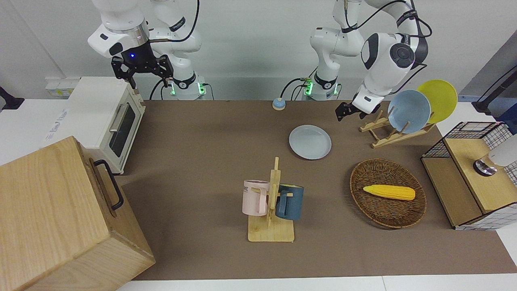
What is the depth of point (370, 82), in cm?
73.8
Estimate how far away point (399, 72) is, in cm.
66.1
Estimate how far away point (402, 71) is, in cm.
65.8
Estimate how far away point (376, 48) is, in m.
0.706
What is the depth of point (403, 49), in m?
0.650
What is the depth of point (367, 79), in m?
0.749
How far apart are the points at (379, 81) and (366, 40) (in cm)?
14.5
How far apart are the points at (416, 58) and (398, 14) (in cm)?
17.6
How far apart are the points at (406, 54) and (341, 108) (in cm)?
26.6
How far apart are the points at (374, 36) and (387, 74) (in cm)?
13.3
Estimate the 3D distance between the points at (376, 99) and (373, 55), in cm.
13.0
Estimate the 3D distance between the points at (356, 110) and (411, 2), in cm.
35.9
